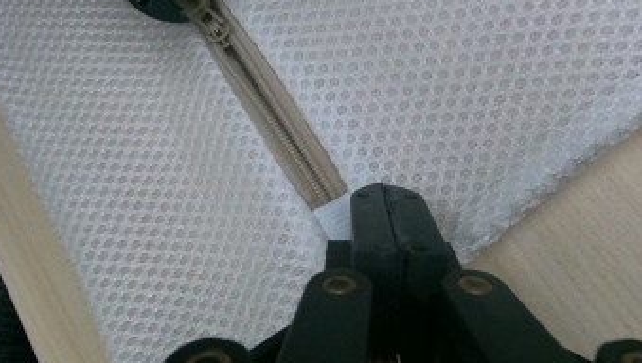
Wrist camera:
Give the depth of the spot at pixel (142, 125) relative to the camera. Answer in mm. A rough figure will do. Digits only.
138

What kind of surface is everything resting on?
It is resting on a light, wood-look surface.

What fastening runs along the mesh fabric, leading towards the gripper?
A zipper

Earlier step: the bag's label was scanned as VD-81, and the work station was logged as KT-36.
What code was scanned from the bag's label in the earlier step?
The code scanned from the bag's label was VD-81.

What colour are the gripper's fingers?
The gripper's fingers are black.

